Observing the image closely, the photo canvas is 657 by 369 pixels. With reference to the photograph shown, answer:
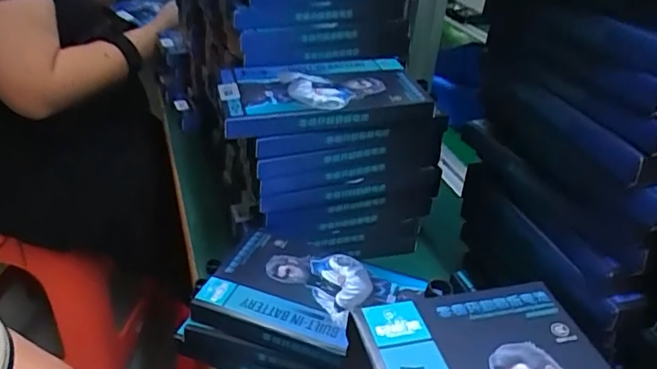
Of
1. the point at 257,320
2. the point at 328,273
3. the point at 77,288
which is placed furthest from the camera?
the point at 77,288

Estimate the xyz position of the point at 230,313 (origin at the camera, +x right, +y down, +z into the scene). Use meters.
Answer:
(-0.066, 0.087, 0.370)

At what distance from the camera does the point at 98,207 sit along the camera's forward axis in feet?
2.48

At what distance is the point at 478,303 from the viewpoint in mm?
245

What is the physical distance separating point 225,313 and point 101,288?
809 mm

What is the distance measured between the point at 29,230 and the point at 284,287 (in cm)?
56.4

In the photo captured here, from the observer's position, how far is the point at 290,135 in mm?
413

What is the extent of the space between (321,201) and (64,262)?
0.77m

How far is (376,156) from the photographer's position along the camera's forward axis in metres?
0.46

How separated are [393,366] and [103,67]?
691 millimetres

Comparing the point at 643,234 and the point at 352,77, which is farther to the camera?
the point at 352,77

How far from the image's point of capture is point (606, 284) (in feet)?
1.04

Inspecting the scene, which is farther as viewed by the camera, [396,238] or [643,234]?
[396,238]

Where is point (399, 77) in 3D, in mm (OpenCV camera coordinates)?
(61, -91, 464)

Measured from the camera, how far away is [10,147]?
0.71 metres

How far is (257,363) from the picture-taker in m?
0.38

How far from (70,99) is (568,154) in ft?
2.21

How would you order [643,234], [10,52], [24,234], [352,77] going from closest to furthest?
[643,234] < [352,77] < [10,52] < [24,234]

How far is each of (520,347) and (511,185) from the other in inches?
7.33

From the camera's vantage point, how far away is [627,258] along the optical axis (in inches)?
11.97

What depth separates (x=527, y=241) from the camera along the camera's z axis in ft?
1.24

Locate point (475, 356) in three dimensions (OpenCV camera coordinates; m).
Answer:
(0.060, 0.070, 0.221)

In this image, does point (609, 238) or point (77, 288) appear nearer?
point (609, 238)
